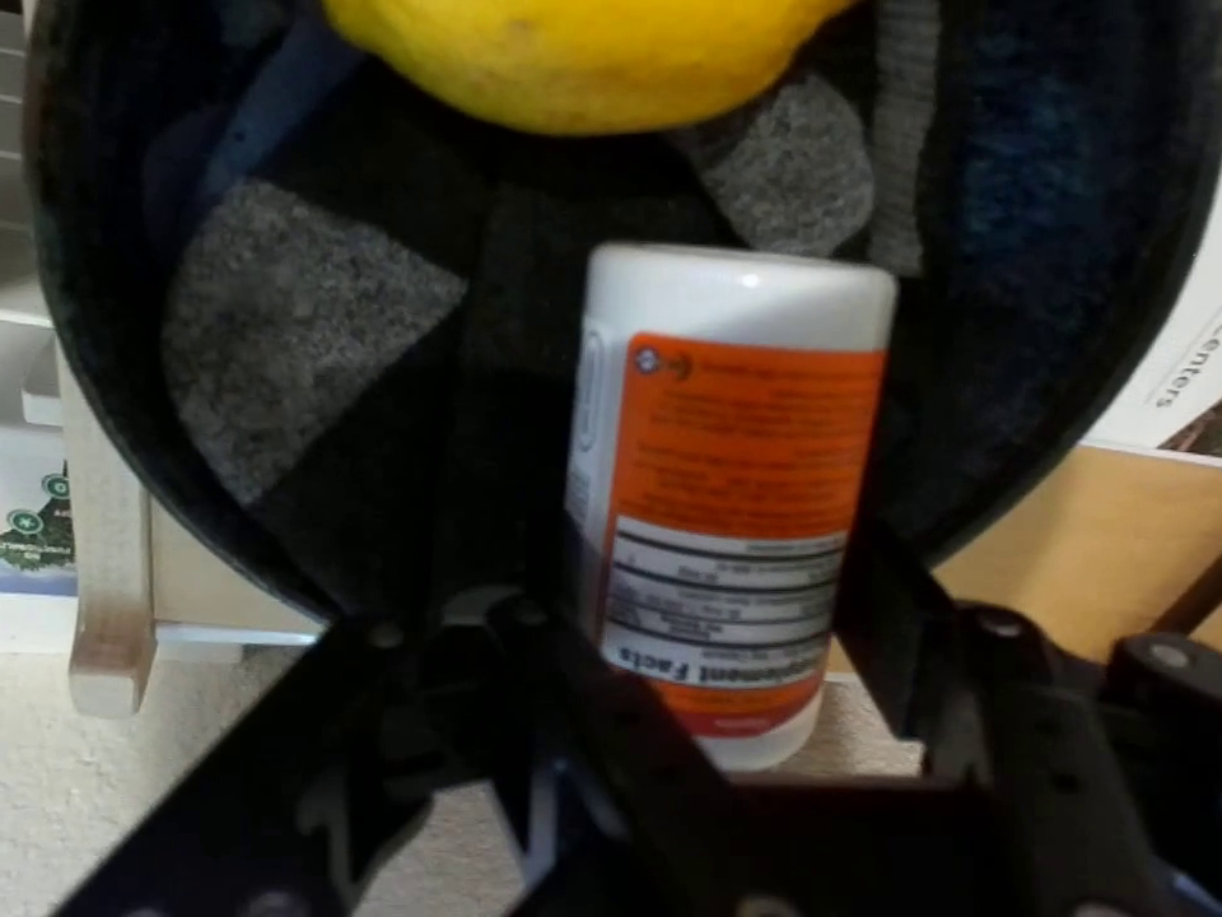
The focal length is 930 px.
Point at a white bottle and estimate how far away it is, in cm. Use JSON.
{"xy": [730, 335], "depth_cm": 13.7}
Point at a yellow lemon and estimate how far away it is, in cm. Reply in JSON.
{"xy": [542, 65], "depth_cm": 12.2}
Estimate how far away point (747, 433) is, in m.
0.140
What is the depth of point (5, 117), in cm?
53.5
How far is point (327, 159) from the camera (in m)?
0.170
